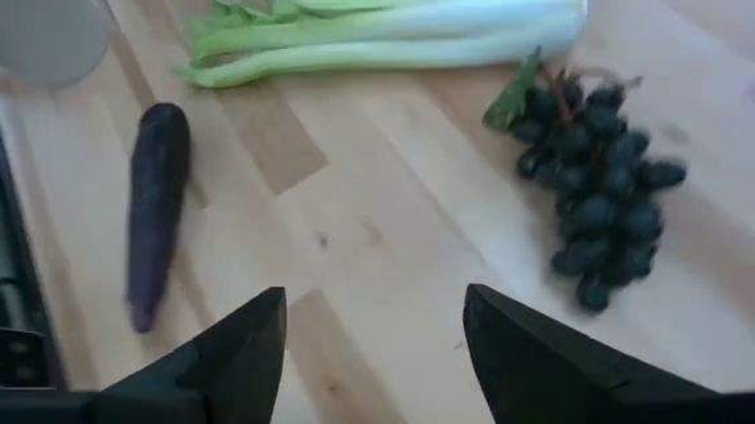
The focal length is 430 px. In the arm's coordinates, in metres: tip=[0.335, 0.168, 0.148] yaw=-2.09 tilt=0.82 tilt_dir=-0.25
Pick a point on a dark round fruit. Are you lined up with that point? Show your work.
Dark round fruit: at (594, 289)
Where the gripper would land, going straight down: (429, 369)
Gap right in the image ≈ 0.091 m
Gap up in the image ≈ 0.037 m
Image right, in the arm's axes = (cos(yaw), sin(yaw)) = (cos(-2.09), sin(-2.09)) = (-0.496, -0.868)
Image up, in the arm's axes = (-sin(yaw), cos(yaw)) = (0.868, -0.496)
Move = gap right · image right + gap up · image up = 0.091 · (-0.496, -0.868) + 0.037 · (0.868, -0.496) = (-0.013, -0.097) m
Goal = tip + move = (0.335, 0.168) + (-0.013, -0.097) = (0.322, 0.071) m
Distance to move = √((-0.013)² + (-0.097)²) = 0.098 m
Lined up (within 0.02 m)? 0.098 ≥ 0.02, so no
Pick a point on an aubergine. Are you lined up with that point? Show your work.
Aubergine: at (160, 164)
Where the gripper would land, going straight down: (429, 369)
Gap right in the image ≈ -0.172 m
Gap up in the image ≈ 0.136 m
Image right, in the arm's axes = (cos(yaw), sin(yaw)) = (cos(-2.09), sin(-2.09)) = (-0.496, -0.868)
Image up, in the arm's axes = (-sin(yaw), cos(yaw)) = (0.868, -0.496)
Move = gap right · image right + gap up · image up = -0.172 · (-0.496, -0.868) + 0.136 · (0.868, -0.496) = (0.203, 0.082) m
Goal = tip + move = (0.335, 0.168) + (0.203, 0.082) = (0.538, 0.250) m
Distance to move = √(0.203² + 0.082²) = 0.219 m
Lined up (within 0.02 m)? 0.219 ≥ 0.02, so no
